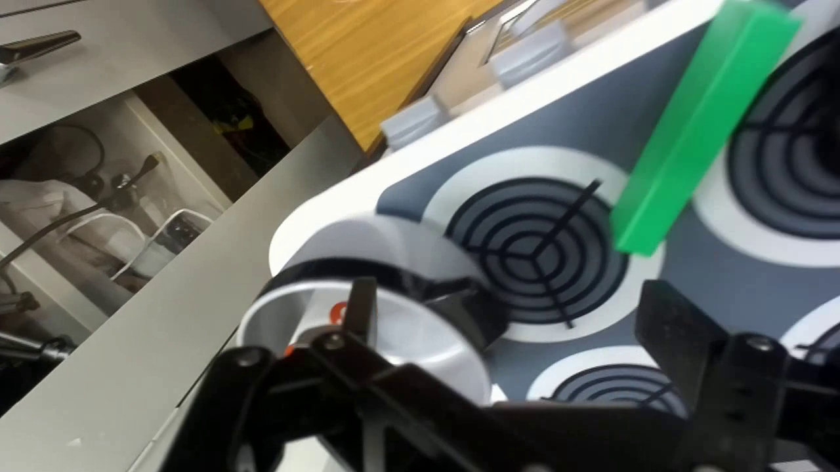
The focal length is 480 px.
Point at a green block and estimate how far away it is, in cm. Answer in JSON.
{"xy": [751, 31], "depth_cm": 14.4}
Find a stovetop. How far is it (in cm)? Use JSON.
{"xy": [748, 254], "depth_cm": 21.4}
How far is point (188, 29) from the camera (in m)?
0.730
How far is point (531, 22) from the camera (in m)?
0.309
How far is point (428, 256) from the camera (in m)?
0.215
